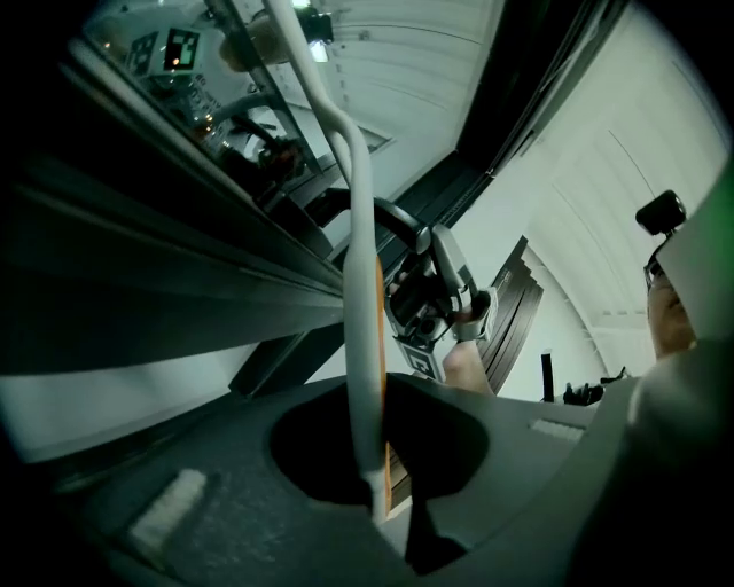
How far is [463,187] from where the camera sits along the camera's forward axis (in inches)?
22.51

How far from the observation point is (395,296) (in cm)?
22.6

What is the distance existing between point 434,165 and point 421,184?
120mm

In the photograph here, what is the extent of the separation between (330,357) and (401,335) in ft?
1.249

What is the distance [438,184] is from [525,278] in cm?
64.7

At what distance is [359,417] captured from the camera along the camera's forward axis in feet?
0.232

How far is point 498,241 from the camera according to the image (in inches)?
22.52

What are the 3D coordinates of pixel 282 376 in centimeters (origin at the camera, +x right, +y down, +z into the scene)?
(-30.5, 30.0, 53.1)

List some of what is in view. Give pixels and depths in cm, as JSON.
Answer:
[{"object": "handle", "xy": [362, 288], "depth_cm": 7.8}]

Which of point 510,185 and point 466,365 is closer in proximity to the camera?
point 466,365

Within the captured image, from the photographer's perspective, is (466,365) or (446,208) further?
(446,208)

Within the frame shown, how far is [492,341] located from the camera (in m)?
0.713

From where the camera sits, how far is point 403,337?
0.233 meters

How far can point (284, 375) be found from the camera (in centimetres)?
53.1

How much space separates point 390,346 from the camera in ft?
1.771

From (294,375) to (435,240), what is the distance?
1.944ft

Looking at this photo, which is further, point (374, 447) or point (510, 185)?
point (510, 185)

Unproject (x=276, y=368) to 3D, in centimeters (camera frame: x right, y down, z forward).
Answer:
(-32.5, 27.2, 53.2)
